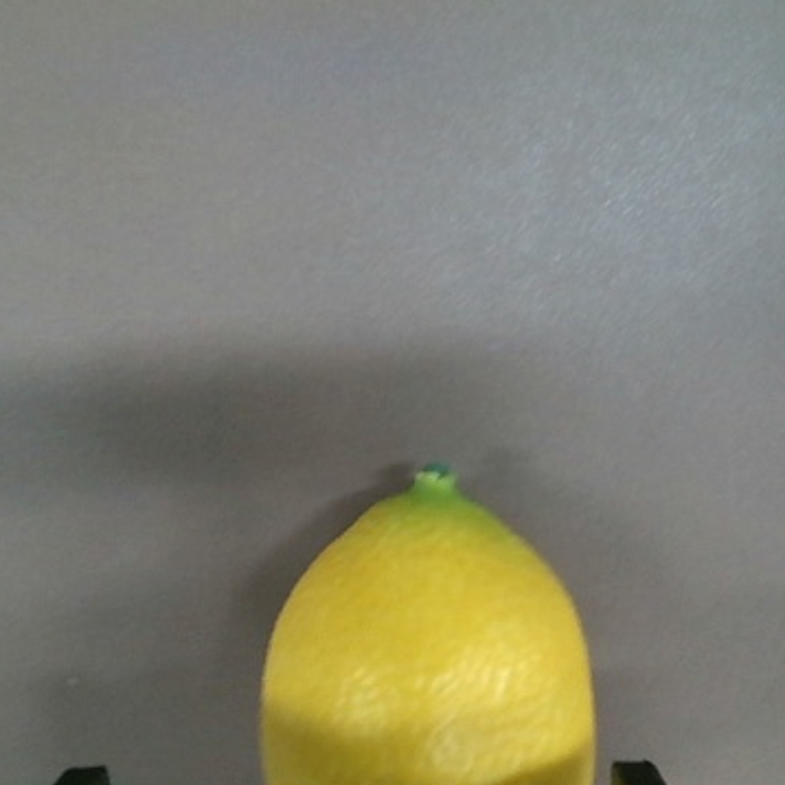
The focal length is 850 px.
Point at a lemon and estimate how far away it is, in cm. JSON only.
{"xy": [426, 674], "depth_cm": 13.7}
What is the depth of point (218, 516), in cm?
18.4
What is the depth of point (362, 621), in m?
0.14
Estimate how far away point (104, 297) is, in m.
0.18
